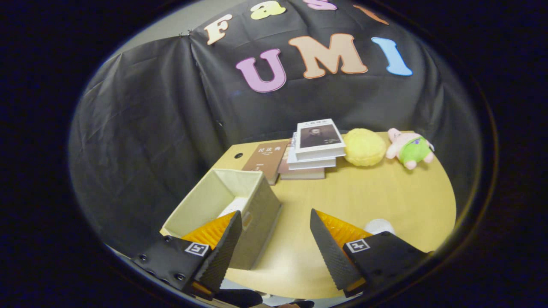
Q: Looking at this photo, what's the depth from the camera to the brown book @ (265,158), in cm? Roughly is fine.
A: Approximately 61 centimeters.
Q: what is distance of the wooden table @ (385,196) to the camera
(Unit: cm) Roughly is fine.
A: Approximately 31 centimeters.
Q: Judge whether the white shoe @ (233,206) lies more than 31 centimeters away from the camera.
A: Yes.
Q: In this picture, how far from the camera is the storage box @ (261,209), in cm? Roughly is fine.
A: Approximately 31 centimeters.
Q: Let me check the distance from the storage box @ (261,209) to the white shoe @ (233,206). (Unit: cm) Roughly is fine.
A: Approximately 19 centimeters.
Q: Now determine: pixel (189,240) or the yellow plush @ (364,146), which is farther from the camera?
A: The yellow plush @ (364,146).
